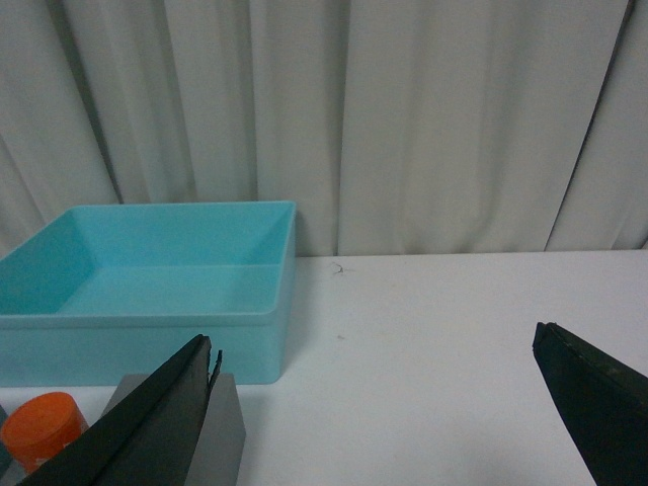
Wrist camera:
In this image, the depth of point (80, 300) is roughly 534 mm.
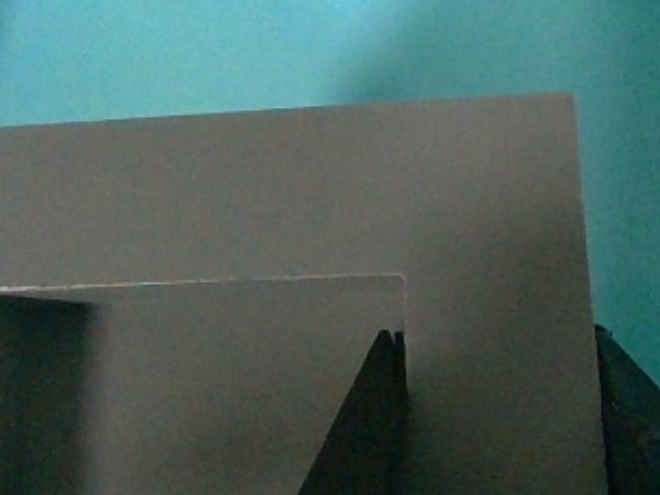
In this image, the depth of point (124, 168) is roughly 101 mm.
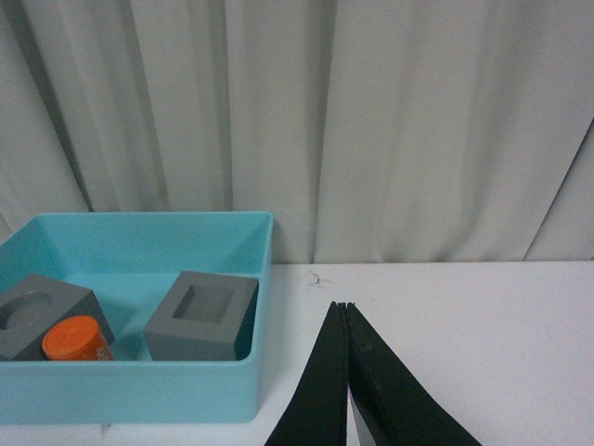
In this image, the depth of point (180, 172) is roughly 460 mm.
